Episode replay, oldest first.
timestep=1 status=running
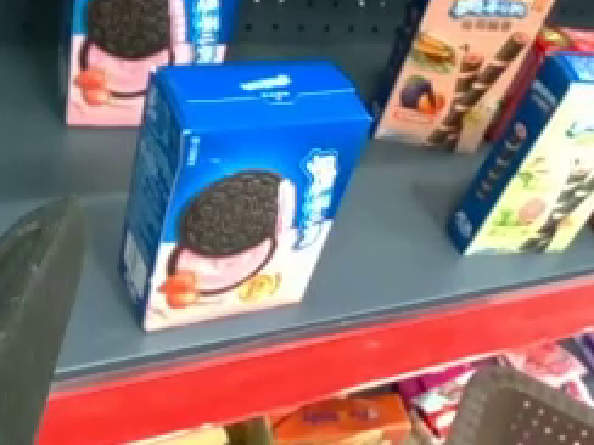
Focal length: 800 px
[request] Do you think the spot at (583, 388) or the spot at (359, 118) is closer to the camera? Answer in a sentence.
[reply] The spot at (359, 118) is nearer.
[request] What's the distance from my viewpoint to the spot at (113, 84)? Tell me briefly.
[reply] Somewhere near 0.542 metres.
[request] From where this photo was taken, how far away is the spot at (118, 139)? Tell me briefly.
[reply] Estimated at 0.555 metres.
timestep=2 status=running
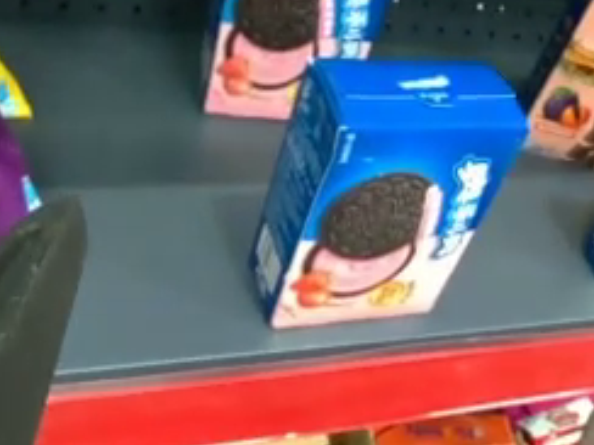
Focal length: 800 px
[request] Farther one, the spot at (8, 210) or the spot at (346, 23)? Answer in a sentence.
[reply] That's the spot at (346, 23).
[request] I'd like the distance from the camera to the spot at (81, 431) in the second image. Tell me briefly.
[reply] 0.379 metres from the camera.
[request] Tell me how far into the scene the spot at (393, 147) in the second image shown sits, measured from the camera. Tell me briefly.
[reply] About 0.344 metres from the camera.
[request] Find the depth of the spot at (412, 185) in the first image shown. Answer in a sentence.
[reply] It's about 0.585 metres away.
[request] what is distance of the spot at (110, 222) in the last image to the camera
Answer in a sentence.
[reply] It's about 0.456 metres away.
